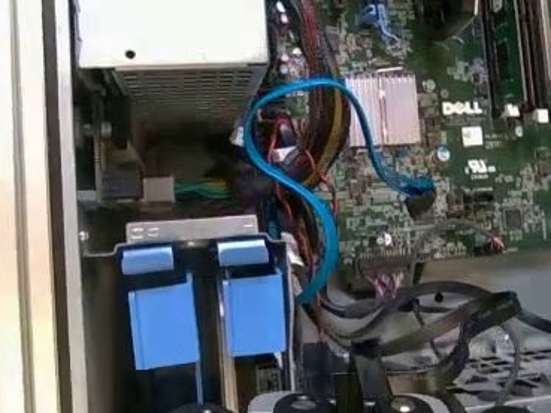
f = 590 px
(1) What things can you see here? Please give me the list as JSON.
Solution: ["green circuit board", "silver heatsink", "metal power supply", "blue cable", "black cables", "red wires", "blue plastic drive holders", "metal computer case"]
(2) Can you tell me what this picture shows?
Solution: It shows the inside of an opened desktop computer, with a green circuit board, a metal power supply, blue plastic drive holders and lots of cables.
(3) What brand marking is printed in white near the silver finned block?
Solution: DELL
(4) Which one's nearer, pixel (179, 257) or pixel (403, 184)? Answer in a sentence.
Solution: I'd say pixel (179, 257).
